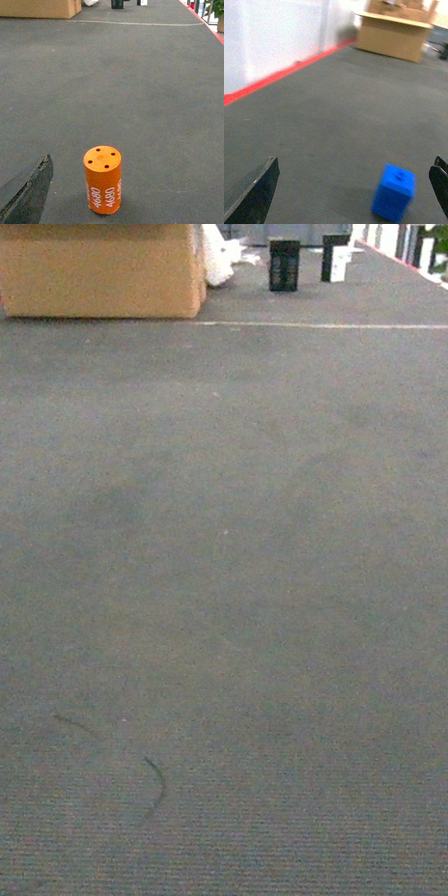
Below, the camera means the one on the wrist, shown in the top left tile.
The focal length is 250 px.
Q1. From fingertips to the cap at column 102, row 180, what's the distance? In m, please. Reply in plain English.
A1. It measures 0.202 meters.

